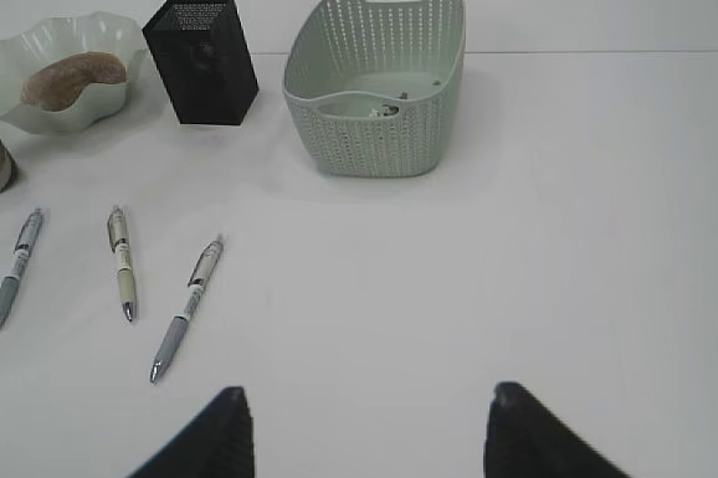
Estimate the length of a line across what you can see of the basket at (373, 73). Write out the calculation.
Physical size ≈ 15.4 cm
Edges: (285, 88), (458, 88)
Size in the image = 458 − 285 = 173 px
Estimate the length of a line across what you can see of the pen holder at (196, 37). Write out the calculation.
Physical size ≈ 9.4 cm
Edges: (160, 74), (247, 50)
Size in the image = √((247 − 160)² + (74 − 50)²) = 90 px
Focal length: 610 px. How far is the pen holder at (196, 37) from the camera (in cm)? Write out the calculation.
Distance = focal length × physical size / size in the image = 610 × 9.4 / 90 = 63.7 cm
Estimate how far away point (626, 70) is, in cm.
64.1
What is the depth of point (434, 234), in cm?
51.9
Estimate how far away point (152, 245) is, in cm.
55.2
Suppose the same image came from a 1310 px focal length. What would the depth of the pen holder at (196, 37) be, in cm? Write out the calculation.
Distance = focal length × physical size / size in the image = 1310 × 9.4 / 90 = 136.8 cm
